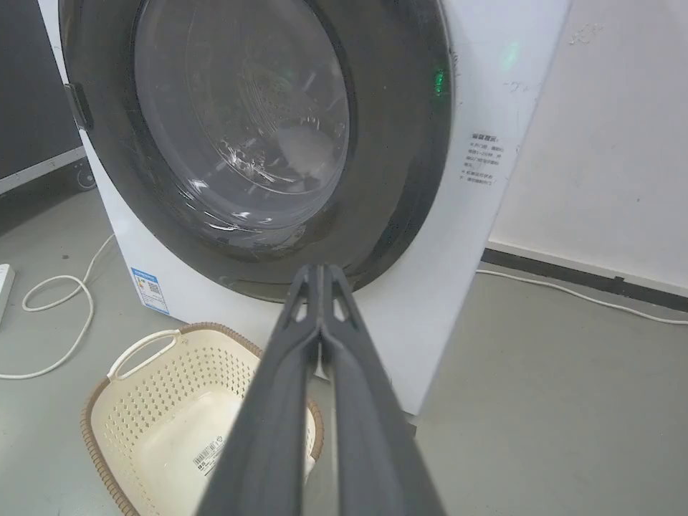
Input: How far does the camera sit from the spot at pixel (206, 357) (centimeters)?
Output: 58.8 centimeters
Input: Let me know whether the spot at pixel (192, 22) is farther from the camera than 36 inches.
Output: Nope
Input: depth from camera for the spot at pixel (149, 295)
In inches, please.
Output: 27.8 inches
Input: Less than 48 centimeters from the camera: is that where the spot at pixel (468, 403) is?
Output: Nope
